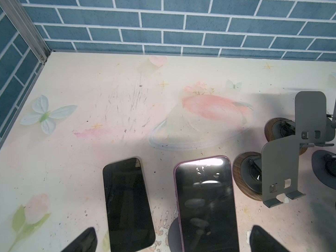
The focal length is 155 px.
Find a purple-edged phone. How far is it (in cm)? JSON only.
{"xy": [205, 208], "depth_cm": 18.4}
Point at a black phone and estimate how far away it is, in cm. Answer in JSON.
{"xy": [127, 205], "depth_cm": 27.6}
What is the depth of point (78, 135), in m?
0.343
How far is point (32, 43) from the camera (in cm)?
45.6
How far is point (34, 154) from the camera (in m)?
0.320
